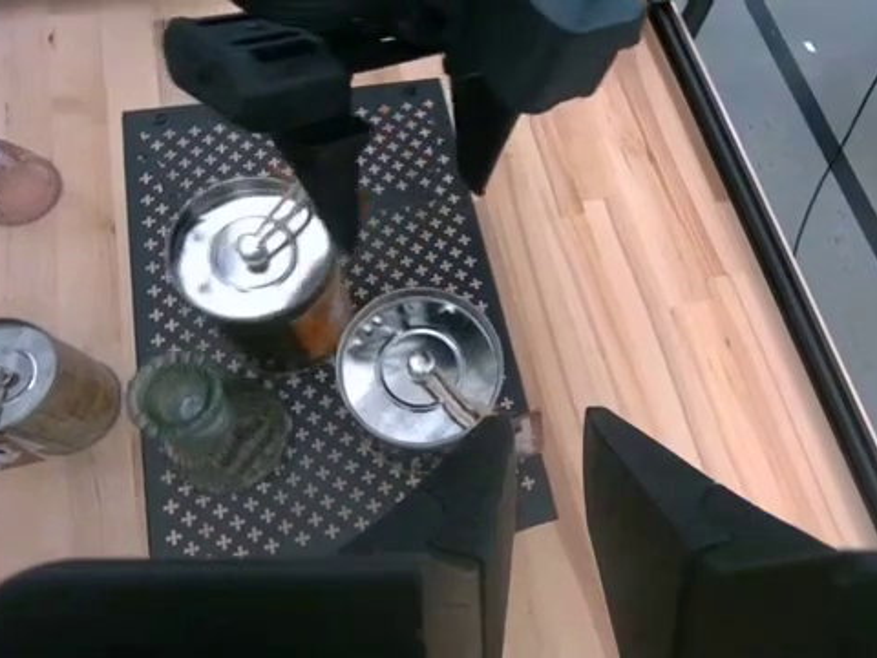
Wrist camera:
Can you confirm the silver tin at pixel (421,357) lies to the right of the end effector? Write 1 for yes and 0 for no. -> 0
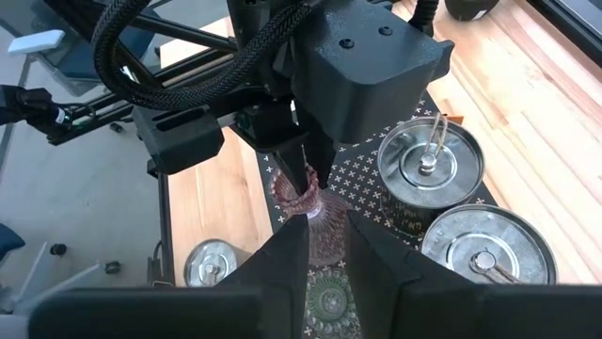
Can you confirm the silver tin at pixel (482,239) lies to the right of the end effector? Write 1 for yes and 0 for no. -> 1
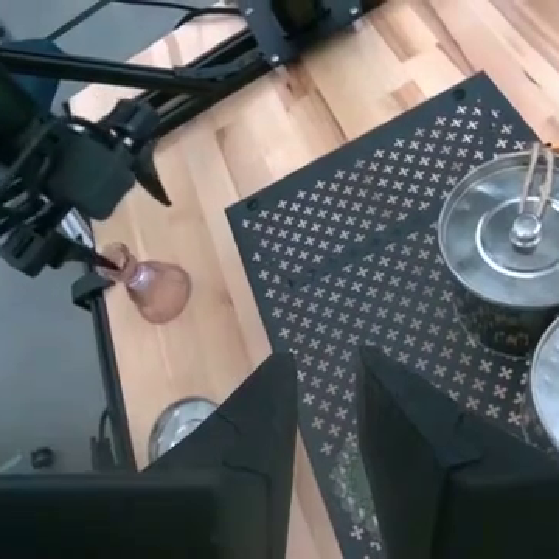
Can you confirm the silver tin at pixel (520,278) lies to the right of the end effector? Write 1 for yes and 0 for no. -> 1
